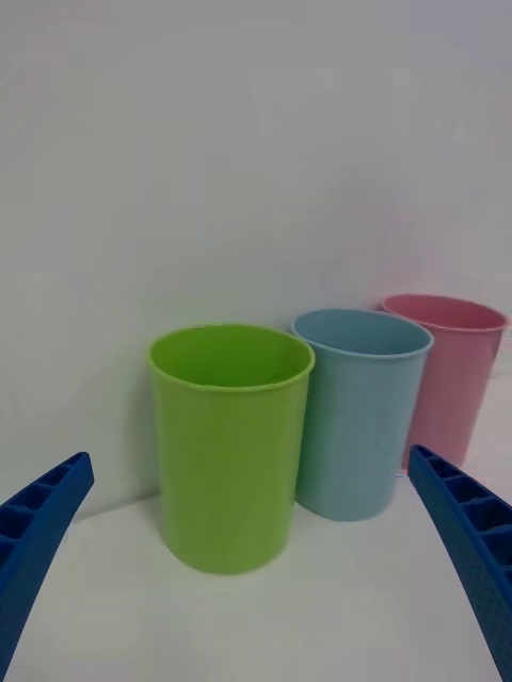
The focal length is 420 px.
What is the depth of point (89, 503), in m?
0.497
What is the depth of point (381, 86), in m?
0.509
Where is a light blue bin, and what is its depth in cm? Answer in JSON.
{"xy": [365, 382], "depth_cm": 43.0}
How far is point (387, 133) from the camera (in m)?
0.533
